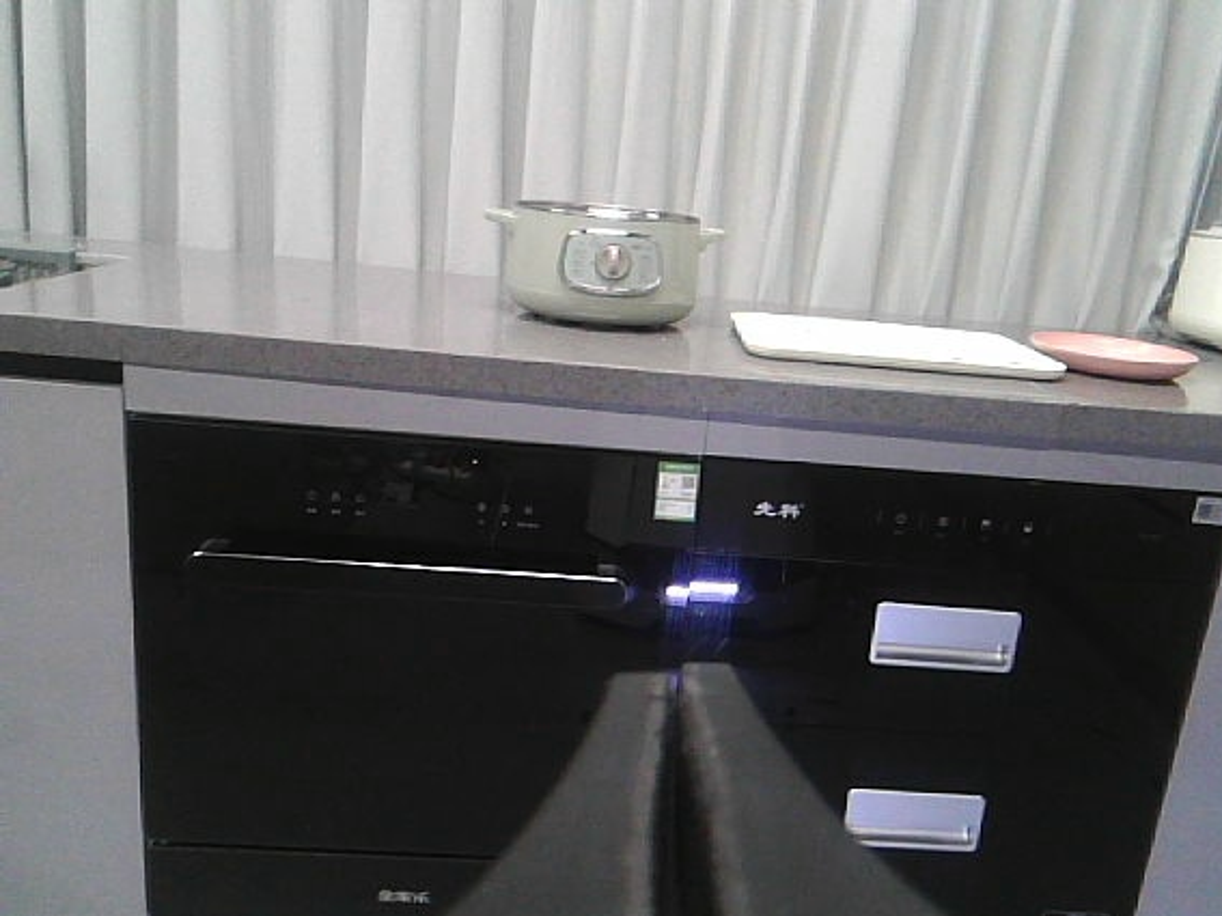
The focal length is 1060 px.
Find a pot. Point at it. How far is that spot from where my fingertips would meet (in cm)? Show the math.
Where the fingertips would meet: at (665, 737), depth: about 12.0 cm
Pot: at (587, 264), depth: about 122.5 cm
Ahead = object depth - fingertip depth = 122.5 - 12.0 = 110.5 cm
Right of the fingertips: about -8.7 cm
Down from the fingertips: about -26.8 cm
Distance = sqrt(ahead^2 + right^2 + down^2) = sqrt(110.5^2 + (-8.7)^2 + (-26.8)^2) = 114.0 cm
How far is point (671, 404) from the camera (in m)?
1.042
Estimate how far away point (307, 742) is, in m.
1.138
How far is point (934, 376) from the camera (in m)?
1.158
